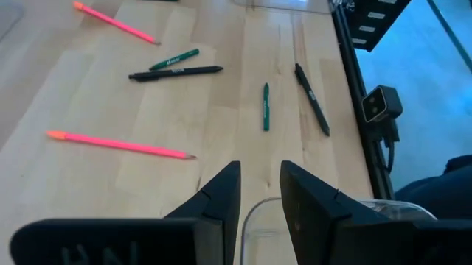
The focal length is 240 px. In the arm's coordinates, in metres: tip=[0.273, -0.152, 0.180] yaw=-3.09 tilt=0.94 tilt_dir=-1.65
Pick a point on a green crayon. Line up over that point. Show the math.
Green crayon: pixel (190, 54)
Spot straight below the gripper: (219, 244)
Gap right in the picture ≈ -0.062 m
Gap up in the picture ≈ 0.291 m
Picture right, in the arm's axes = (cos(yaw), sin(yaw)) = (cos(-3.09), sin(-3.09)) = (-0.999, -0.052)
Picture up, in the arm's axes = (-sin(yaw), cos(yaw)) = (0.052, -0.999)
Move = gap right · picture right + gap up · picture up = -0.062 · (-0.999, -0.052) + 0.291 · (0.052, -0.999) = (0.077, -0.287) m
Goal = tip + move = (0.273, -0.152) + (0.077, -0.287) = (0.350, -0.439) m
Distance to move = √(0.077² + (-0.287)²) = 0.297 m
Lined up already (within 0.02 m)? 0.297 ≥ 0.02, so no
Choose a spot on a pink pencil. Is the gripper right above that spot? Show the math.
Pink pencil: pixel (61, 135)
Spot straight below the gripper: (219, 244)
Gap right in the picture ≈ -0.207 m
Gap up in the picture ≈ 0.121 m
Picture right, in the arm's axes = (cos(yaw), sin(yaw)) = (cos(-3.09), sin(-3.09)) = (-0.999, -0.052)
Picture up, in the arm's axes = (-sin(yaw), cos(yaw)) = (0.052, -0.999)
Move = gap right · picture right + gap up · picture up = -0.207 · (-0.999, -0.052) + 0.121 · (0.052, -0.999) = (0.213, -0.110) m
Goal = tip + move = (0.273, -0.152) + (0.213, -0.110) = (0.486, -0.262) m
Distance to move = √(0.213² + (-0.110)²) = 0.240 m
Lined up (within 0.02 m)? 0.240 ≥ 0.02, so no
